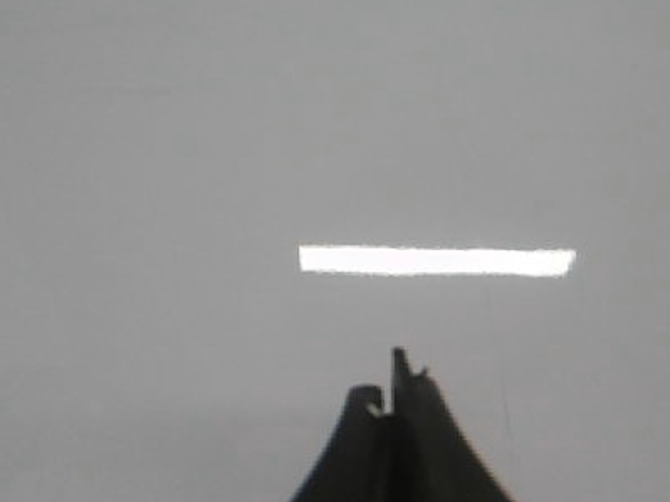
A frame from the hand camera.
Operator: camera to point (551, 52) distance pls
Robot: 381 millimetres
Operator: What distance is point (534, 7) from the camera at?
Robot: 384 millimetres
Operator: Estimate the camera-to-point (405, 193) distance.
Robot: 374 millimetres
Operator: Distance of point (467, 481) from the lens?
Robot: 86 millimetres
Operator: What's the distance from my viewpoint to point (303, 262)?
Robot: 372 millimetres
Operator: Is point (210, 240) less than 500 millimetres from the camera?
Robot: yes
